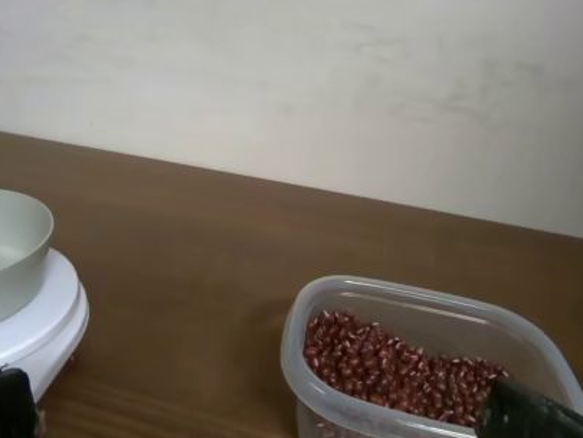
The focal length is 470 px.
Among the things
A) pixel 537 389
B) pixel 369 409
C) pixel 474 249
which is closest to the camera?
pixel 369 409

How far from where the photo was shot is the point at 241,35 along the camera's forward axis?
562 millimetres

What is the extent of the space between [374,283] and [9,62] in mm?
584

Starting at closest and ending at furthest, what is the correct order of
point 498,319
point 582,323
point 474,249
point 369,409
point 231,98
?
point 369,409, point 498,319, point 582,323, point 474,249, point 231,98

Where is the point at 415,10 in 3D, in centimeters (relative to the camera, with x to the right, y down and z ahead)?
(13.6, -23.0, 52.8)

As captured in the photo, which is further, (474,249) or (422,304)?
(474,249)

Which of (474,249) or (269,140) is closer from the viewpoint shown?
(474,249)

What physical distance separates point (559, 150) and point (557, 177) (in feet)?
0.115

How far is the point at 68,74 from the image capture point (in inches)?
23.90

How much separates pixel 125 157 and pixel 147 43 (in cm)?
15.5

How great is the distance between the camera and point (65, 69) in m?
0.605

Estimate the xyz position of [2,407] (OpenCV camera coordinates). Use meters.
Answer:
(-0.052, 0.034, 0.080)

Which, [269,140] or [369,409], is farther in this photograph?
[269,140]

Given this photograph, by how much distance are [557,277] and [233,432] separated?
1.326 ft

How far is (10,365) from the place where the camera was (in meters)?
0.265

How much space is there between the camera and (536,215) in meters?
0.614

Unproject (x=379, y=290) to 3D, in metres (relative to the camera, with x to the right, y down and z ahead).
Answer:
(0.058, 0.048, 0.315)

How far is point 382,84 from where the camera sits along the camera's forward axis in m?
0.566

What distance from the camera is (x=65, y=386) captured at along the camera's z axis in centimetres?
29.0

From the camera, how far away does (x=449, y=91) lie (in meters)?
0.560

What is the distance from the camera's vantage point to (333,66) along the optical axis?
0.565 m

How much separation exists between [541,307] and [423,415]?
245 mm

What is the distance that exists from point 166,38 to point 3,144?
27.2 cm
